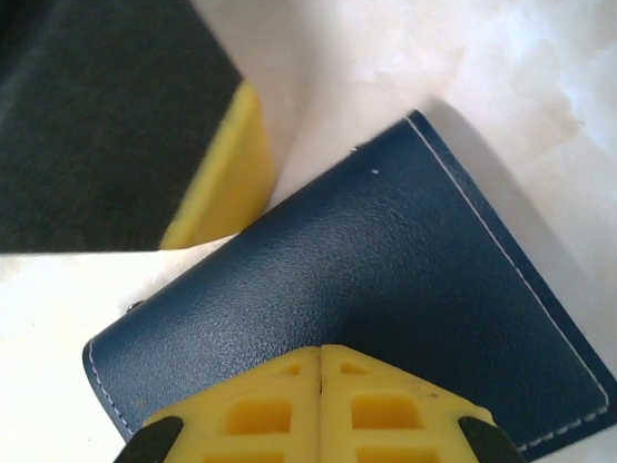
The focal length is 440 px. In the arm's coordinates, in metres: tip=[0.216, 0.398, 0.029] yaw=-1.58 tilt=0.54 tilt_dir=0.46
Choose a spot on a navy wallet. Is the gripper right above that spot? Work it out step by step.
Navy wallet: pixel (390, 260)
Going straight down, the gripper lands at: (342, 342)
Error right in the picture ≈ 0.014 m
Error up in the picture ≈ 0.022 m
Picture right, in the arm's axes = (cos(yaw), sin(yaw)) = (cos(-1.58), sin(-1.58)) = (-0.009, -1.000)
Picture up, in the arm's axes = (-sin(yaw), cos(yaw)) = (1.000, -0.009)
Move = error right × picture right + error up × picture up = 0.014 × (-0.009, -1.000) + 0.022 × (1.000, -0.009) = (0.022, -0.014) m
Target = tip + move = (0.216, 0.398) + (0.022, -0.014) = (0.238, 0.384) m
Distance to move = √(0.022² + (-0.014)²) = 0.026 m
Lined up (within 0.02 m)? 0.026 ≥ 0.02, so no
